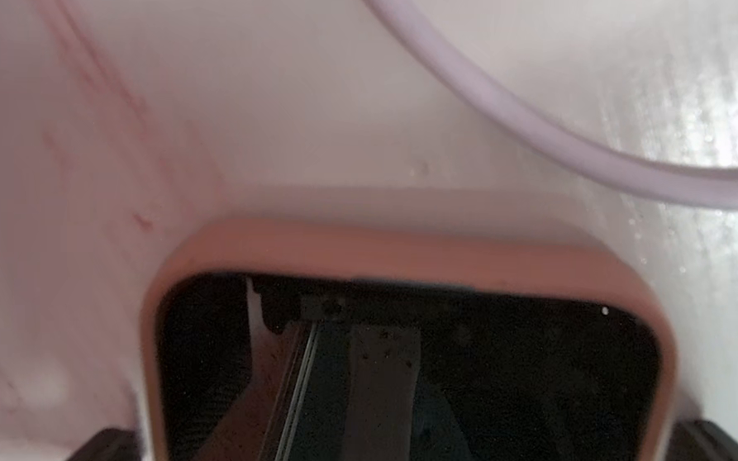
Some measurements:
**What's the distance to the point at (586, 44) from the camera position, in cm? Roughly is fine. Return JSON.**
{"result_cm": 7}

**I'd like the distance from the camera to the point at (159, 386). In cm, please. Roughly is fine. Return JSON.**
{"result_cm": 9}

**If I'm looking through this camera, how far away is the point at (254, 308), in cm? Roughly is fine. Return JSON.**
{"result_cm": 8}

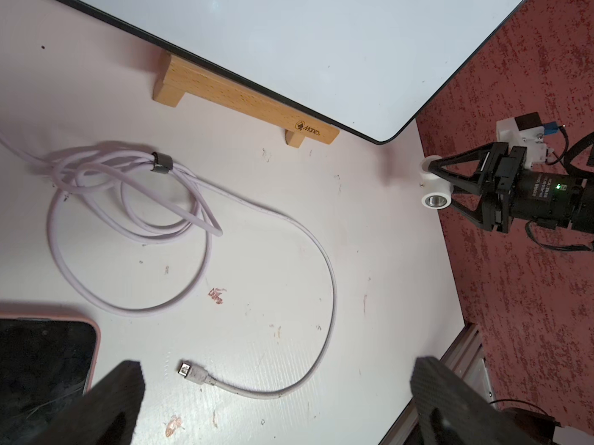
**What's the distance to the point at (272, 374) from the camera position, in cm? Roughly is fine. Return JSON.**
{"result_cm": 29}

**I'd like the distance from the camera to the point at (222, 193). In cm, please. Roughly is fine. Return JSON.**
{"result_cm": 27}

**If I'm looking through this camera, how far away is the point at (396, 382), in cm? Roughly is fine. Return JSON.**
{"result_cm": 44}

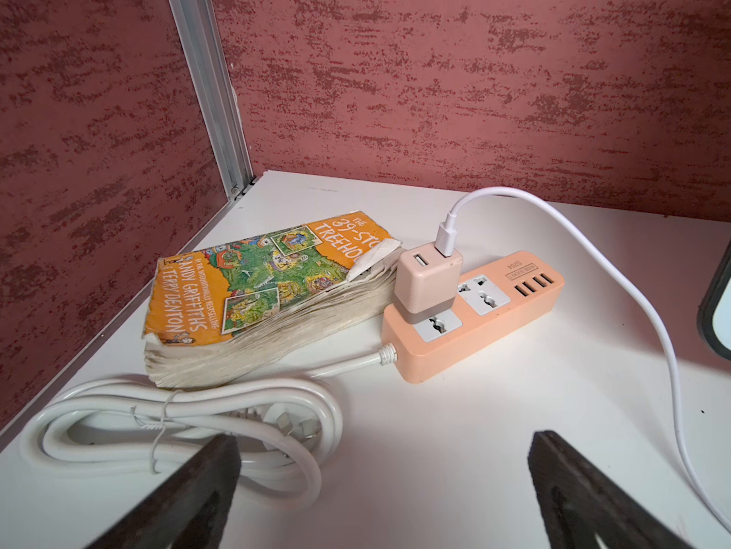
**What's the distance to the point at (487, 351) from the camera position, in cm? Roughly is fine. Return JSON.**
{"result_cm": 24}

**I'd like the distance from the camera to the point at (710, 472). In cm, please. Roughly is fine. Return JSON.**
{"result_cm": 18}

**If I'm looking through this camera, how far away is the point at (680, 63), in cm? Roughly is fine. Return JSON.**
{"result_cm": 30}

